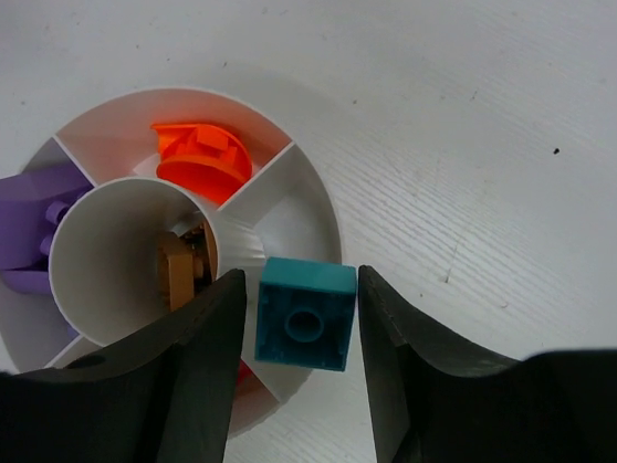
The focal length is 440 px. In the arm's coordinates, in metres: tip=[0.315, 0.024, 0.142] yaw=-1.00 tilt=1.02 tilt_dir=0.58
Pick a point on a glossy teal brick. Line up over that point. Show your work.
Glossy teal brick: at (306, 296)
Going straight down, the gripper lands at: (301, 278)
Offset right in the image ~ 0.002 m
Offset up in the image ~ -0.006 m
Image right, in the arm's axes = (cos(yaw), sin(yaw)) = (cos(-1.00), sin(-1.00)) = (0.540, -0.841)
Image up, in the arm's axes = (-sin(yaw), cos(yaw)) = (0.841, 0.540)
Move = offset right * image right + offset up * image up = 0.002 * (0.540, -0.841) + (-0.006) * (0.841, 0.540) = (-0.004, -0.005) m
New position = tip + move = (0.315, 0.024) + (-0.004, -0.005) = (0.311, 0.019) m
Length of the move = sqrt((-0.004)**2 + (-0.005)**2) = 0.006 m
Lined up before the move (within 0.02 m)? 0.006 < 0.02, so yes
